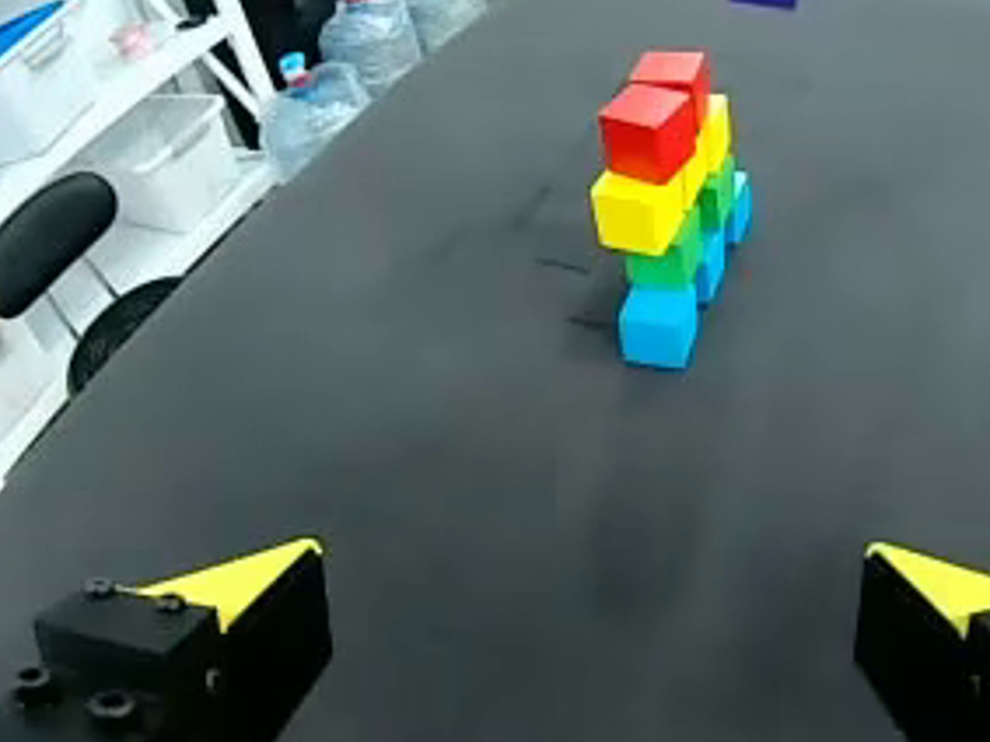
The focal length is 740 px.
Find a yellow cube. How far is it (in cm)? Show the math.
Location: (638, 215)
Opposite edges: (596, 215), (687, 211)
Size in pixels = sqrt((687 - 596)**2 + (215 - 211)**2) = 91 px
Actual size ~ 4.1 cm
Distance from the camera = focal length * actual size / size in pixels = 740 * 4.1 / 91 = 33.3 cm
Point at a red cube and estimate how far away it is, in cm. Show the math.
Location: (645, 127)
Opposite edges: (598, 120), (693, 144)
Size in pixels = sqrt((693 - 598)**2 + (144 - 120)**2) = 98 px
Actual size ~ 4.3 cm
Distance from the camera = focal length * actual size / size in pixels = 740 * 4.3 / 98 = 32.5 cm
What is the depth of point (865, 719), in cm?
21.9
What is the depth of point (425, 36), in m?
2.01
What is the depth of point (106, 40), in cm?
161.5
